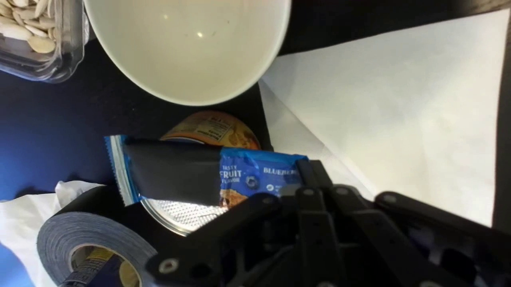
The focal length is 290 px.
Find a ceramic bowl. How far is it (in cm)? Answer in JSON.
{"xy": [191, 52], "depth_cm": 20.4}
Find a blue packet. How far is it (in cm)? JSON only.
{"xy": [203, 172], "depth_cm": 17.7}
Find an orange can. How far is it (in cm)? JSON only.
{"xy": [216, 128], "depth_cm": 21.4}
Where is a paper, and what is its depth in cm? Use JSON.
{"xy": [399, 111], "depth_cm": 21.6}
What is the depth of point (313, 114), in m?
0.231
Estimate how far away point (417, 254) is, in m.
0.081
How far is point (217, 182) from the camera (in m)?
0.176
